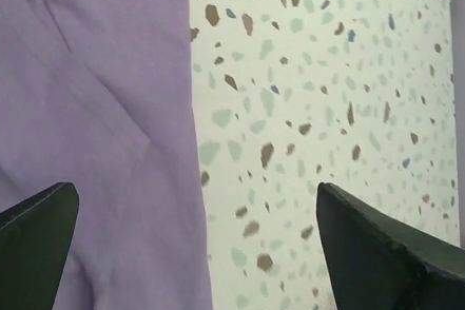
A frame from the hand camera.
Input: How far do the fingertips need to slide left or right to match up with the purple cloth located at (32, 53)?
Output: About 112mm left, I think.
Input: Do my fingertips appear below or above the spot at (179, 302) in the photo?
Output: In the photo, the fingertips are above the spot at (179, 302).
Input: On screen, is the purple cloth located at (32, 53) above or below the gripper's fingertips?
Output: The purple cloth located at (32, 53) appears above the gripper's fingertips in the photo.
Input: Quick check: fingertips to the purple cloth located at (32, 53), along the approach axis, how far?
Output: Still 132mm.
